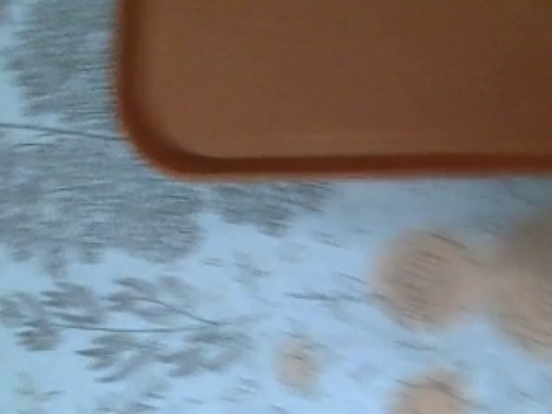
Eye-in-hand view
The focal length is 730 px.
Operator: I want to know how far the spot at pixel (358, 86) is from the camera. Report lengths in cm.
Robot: About 23.0 centimeters.
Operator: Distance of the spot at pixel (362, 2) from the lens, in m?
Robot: 0.232 meters, roughly.
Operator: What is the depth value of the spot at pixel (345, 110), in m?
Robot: The camera is 0.231 meters from the spot at pixel (345, 110).
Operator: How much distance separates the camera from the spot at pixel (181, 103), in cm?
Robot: 25.7 centimeters.
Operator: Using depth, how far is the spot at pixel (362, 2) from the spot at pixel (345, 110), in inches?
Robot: 1.3 inches or so.
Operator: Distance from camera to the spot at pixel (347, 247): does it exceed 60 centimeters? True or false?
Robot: False
